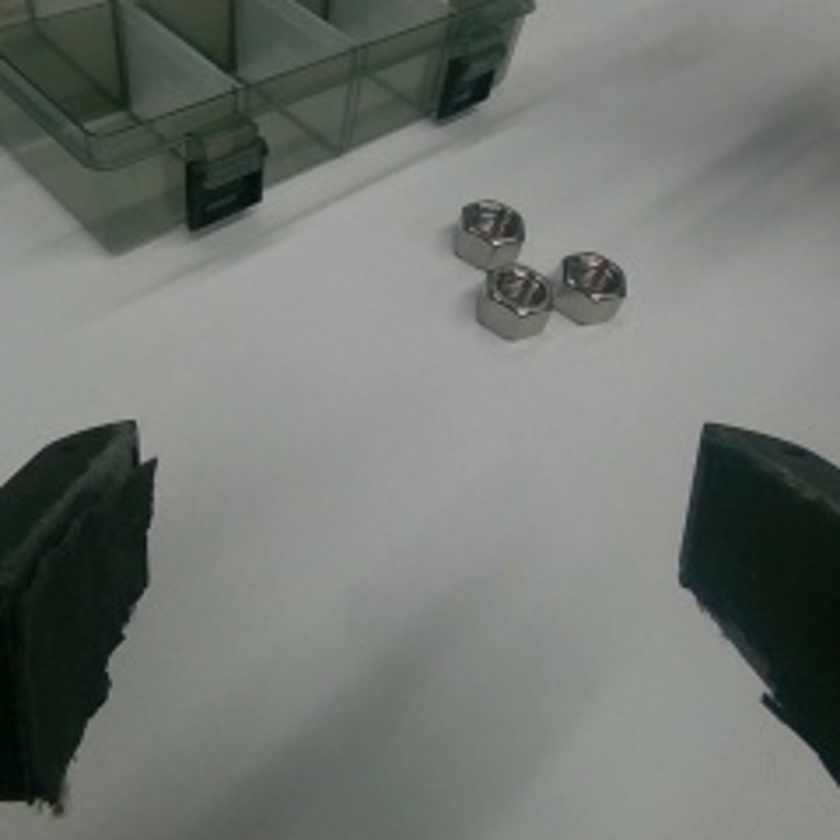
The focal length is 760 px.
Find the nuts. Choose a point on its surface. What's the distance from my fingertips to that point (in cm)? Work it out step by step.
Where the fingertips would meet: at (415, 470), depth ≈ 11.4 cm
Nuts: at (526, 285), depth ≈ 23.7 cm
Forward = object depth − fingertip depth = 23.7 − 11.4 = 12.3 cm
Right of the fingertips ≈ 4.5 cm
Down from the fingertips ≈ -5.0 cm
Straight-line distance = √(forward² + right² + down²) = √(12.3² + 4.5² + (-5.0)²) = 14.0 cm
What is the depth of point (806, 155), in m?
0.33
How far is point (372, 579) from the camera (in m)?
0.19
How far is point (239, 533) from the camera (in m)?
0.19
